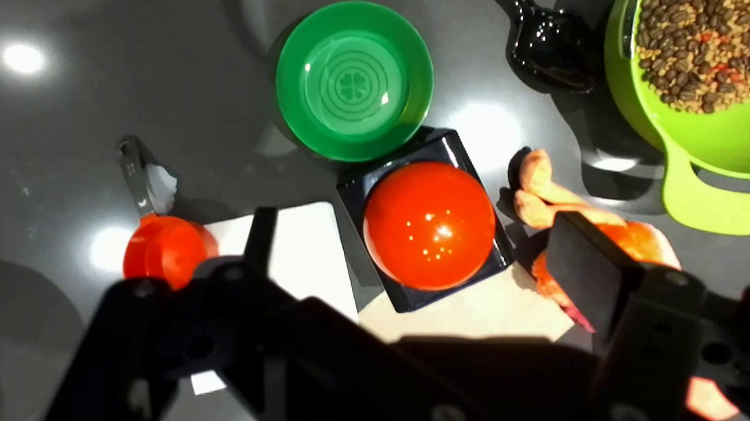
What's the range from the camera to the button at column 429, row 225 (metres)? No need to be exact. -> Close to 0.33 m.
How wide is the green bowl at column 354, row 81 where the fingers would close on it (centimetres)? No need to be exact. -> Probably around 12 cm.
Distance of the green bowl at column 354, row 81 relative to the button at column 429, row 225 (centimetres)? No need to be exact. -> Looks like 15 cm.
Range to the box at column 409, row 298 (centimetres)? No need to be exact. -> Roughly 37 cm from the viewpoint.
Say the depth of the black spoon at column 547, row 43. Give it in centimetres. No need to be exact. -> It's about 40 cm away.
